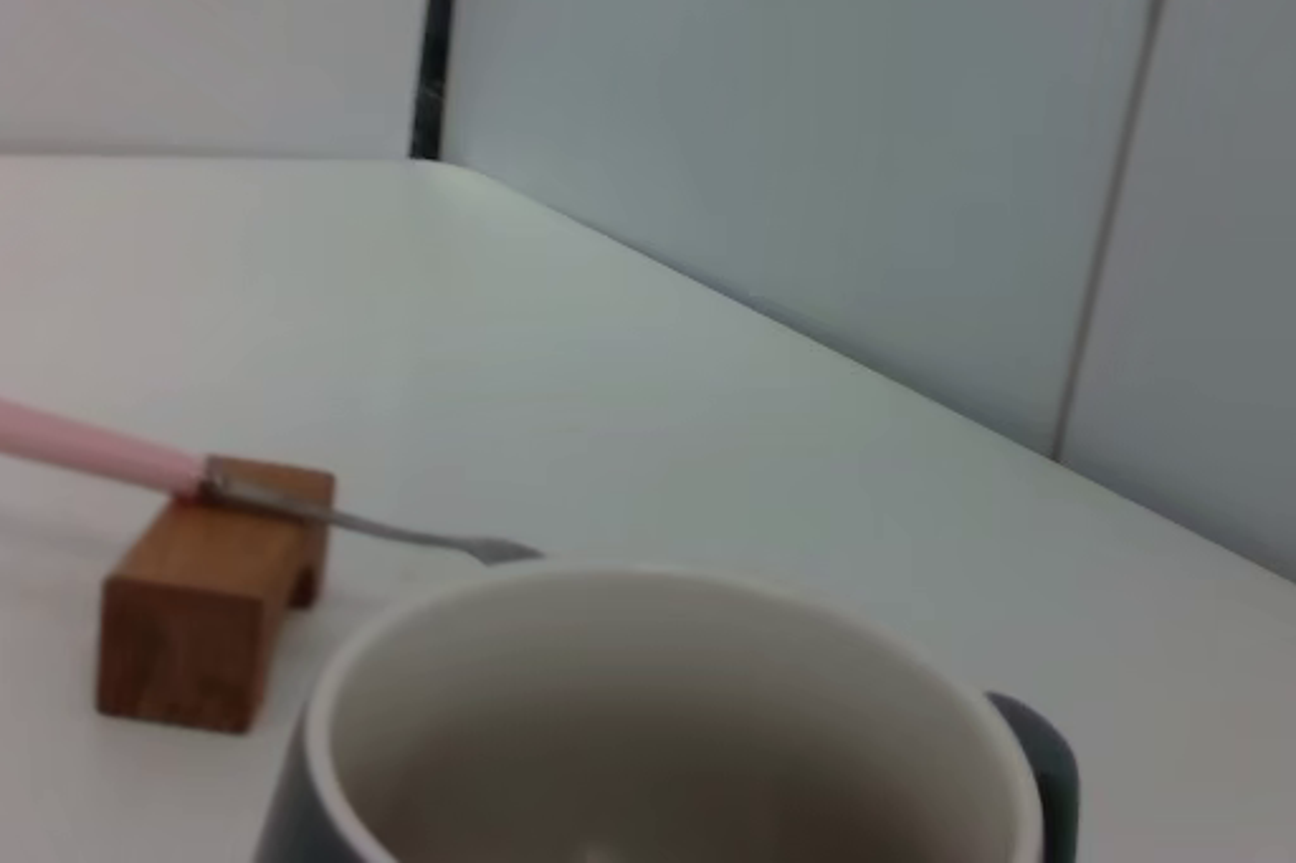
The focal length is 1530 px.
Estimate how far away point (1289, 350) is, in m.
0.476
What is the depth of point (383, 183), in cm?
75.0
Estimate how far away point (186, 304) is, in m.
0.532
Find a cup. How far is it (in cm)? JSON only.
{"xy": [560, 712], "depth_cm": 19.6}
